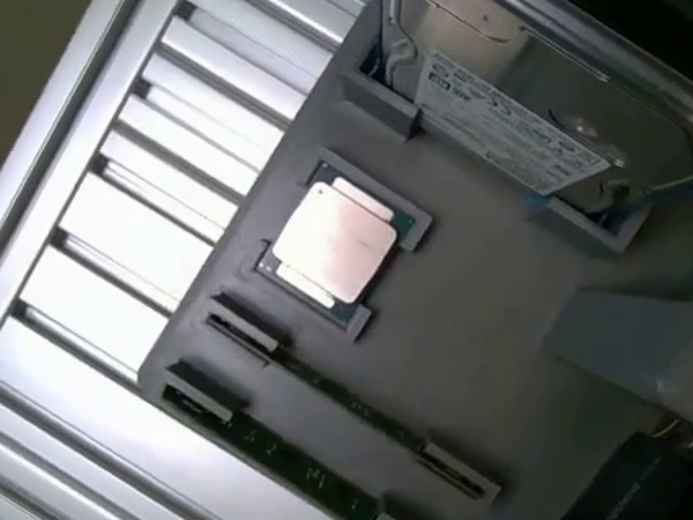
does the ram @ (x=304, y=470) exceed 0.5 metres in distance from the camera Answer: no
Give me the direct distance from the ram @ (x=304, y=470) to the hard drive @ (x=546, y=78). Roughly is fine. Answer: 0.19 metres
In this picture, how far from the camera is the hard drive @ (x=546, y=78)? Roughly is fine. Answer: 0.16 metres
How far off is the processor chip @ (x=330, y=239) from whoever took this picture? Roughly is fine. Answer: 0.27 metres
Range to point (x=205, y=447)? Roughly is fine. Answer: 0.29 metres
